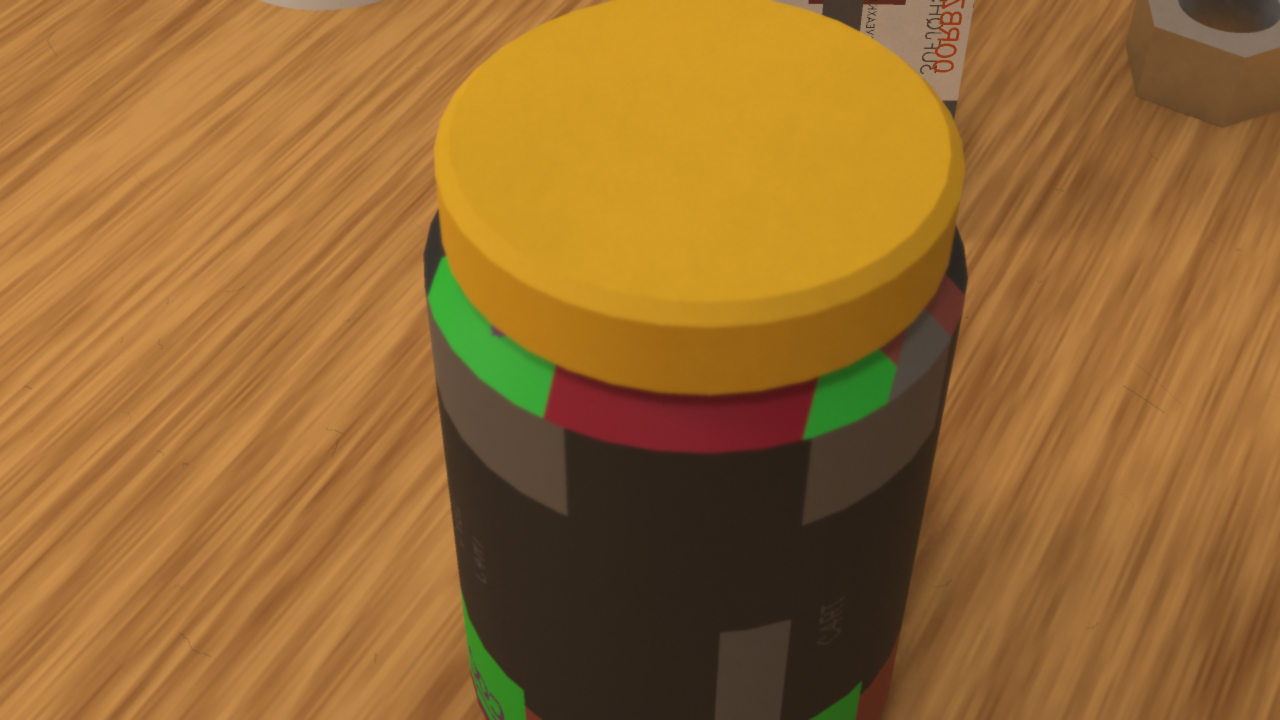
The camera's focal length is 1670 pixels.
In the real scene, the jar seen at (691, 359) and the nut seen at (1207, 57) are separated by 25 centimeters, point to point.
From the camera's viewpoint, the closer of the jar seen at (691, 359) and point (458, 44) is the jar seen at (691, 359).
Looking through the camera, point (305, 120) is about 40 centimeters away.
